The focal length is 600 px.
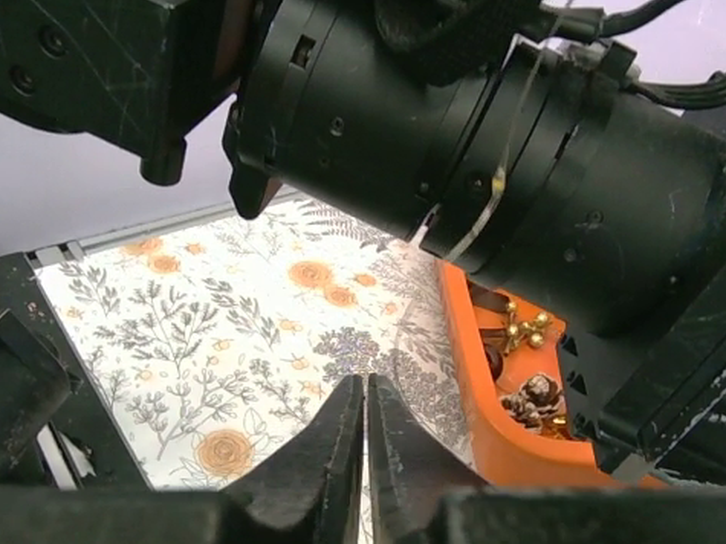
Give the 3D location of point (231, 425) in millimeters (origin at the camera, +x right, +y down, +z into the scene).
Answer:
(-100, 118, 452)

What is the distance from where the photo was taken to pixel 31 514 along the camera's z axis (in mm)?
33

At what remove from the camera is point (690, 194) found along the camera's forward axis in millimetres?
128

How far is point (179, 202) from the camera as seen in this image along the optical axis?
706 millimetres

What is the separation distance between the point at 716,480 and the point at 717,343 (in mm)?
61

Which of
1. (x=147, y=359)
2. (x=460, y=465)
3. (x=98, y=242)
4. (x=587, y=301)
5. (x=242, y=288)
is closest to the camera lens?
(x=460, y=465)

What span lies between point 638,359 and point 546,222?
0.124ft

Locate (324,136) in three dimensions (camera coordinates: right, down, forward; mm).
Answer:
(-8, -29, 133)

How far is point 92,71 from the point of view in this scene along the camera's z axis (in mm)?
125

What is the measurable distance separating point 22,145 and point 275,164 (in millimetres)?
522

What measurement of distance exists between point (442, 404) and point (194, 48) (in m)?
0.423

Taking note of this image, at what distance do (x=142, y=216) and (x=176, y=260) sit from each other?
0.430ft

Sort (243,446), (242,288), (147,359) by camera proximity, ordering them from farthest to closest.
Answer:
(242,288) → (147,359) → (243,446)

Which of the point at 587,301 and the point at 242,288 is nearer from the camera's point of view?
the point at 587,301

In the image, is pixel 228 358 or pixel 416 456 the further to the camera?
pixel 228 358

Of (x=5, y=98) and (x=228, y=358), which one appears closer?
(x=5, y=98)

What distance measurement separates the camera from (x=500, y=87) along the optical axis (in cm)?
12.8

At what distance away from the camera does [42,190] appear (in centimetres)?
60.1

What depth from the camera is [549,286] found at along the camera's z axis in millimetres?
143

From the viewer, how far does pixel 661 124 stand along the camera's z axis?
13.3cm

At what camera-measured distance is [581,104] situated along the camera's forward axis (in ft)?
0.426

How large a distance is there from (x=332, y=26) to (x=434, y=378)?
0.427 metres

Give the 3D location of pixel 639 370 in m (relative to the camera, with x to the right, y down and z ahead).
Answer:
(0.062, 0.022, 0.133)
